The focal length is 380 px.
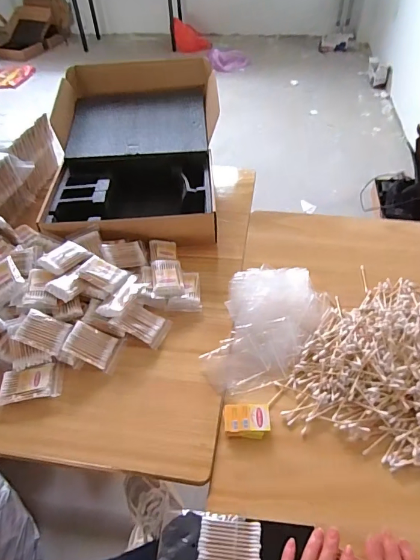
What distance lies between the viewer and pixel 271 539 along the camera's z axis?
0.453m

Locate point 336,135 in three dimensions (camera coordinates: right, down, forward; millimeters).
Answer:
(784, -900, 2366)

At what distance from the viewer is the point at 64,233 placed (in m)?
0.749

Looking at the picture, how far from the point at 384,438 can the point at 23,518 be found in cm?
82.6

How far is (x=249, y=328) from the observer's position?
2.115 ft

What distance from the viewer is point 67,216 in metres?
0.815

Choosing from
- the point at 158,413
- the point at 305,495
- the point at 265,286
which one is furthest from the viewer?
the point at 265,286

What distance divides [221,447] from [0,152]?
76.7 centimetres

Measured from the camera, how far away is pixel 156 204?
0.925 meters

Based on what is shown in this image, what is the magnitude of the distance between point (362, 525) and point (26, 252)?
69.8 cm

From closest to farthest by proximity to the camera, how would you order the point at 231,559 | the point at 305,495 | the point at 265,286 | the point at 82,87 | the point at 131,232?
the point at 231,559
the point at 305,495
the point at 265,286
the point at 131,232
the point at 82,87

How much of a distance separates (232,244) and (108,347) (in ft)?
1.153

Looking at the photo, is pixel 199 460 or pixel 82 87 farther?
pixel 82 87

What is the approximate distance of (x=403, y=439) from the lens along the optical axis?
1.722ft

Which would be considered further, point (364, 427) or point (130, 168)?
point (130, 168)

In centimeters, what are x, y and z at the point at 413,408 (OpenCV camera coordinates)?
(29.0, 18.3, 54.1)

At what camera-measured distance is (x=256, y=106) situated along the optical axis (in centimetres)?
258.6

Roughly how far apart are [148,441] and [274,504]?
0.613ft

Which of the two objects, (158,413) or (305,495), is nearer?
(305,495)

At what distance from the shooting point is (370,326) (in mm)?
624

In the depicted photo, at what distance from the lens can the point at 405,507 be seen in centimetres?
48.2

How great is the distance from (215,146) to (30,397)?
6.282 ft

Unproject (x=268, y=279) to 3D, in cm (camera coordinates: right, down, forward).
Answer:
(10.7, -0.2, 69.4)
